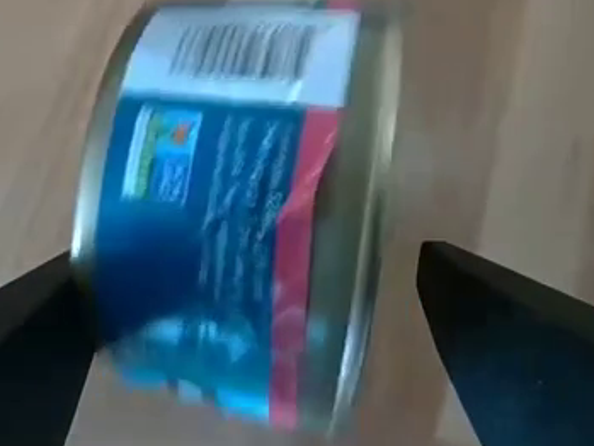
Operator: Looking at the wrist camera feed, what's the up/down separation between the salmon tin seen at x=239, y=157 and the gripper's pointing line?
(A) up 1.2 in
(B) down 1.2 in
Robot: (A) up 1.2 in
Operator: left/right distance from the fingertips to the salmon tin
Measure in inches.
Robot: Left 0.3 in
